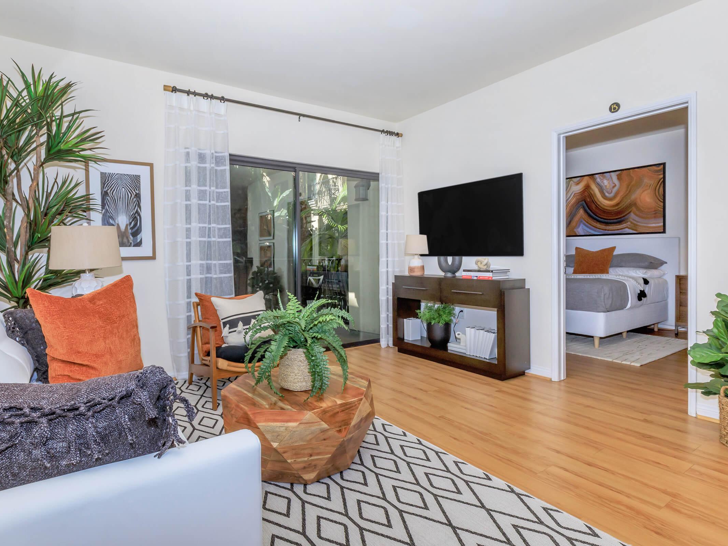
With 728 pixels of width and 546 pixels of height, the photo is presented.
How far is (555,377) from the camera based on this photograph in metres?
3.72

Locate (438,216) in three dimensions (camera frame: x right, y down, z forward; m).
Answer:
(0.82, -0.61, 4.83)

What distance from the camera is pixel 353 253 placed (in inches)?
205

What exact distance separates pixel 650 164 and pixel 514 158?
124 inches

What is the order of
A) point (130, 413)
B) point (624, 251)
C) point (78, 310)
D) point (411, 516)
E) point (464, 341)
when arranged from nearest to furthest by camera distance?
point (130, 413) < point (411, 516) < point (78, 310) < point (464, 341) < point (624, 251)

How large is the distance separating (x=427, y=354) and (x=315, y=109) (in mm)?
2884

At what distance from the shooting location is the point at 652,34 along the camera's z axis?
3.06 meters

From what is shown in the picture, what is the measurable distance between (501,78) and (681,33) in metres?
1.48

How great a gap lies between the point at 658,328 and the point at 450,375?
3962mm

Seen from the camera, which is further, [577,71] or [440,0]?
[577,71]

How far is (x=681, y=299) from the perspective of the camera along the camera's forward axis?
5748mm

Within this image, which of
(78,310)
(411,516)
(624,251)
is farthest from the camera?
(624,251)

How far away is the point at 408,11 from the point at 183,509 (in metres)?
3.10

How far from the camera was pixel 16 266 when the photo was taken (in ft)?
10.1

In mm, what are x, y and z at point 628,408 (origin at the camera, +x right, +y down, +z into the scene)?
(1812, 930, 2995)

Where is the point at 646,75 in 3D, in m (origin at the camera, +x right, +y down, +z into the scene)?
(2.00, -1.40, 3.10)

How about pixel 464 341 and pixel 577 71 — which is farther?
pixel 464 341

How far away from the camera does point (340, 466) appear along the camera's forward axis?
7.10 ft

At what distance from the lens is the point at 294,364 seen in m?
2.20

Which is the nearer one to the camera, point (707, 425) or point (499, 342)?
point (707, 425)

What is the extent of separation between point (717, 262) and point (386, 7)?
2.68 meters

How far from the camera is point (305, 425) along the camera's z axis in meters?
1.96

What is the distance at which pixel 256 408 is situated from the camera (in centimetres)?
204
